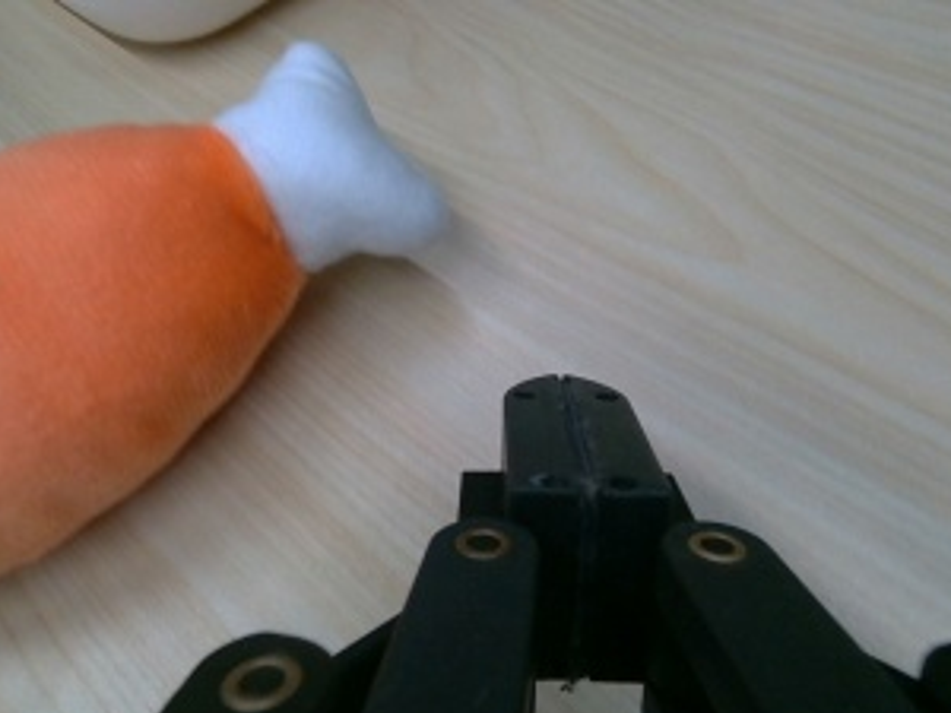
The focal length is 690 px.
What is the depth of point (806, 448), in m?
0.137
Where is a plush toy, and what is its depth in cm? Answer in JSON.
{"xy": [58, 283], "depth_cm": 11.2}
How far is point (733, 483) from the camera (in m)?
0.135
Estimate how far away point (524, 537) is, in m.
0.071
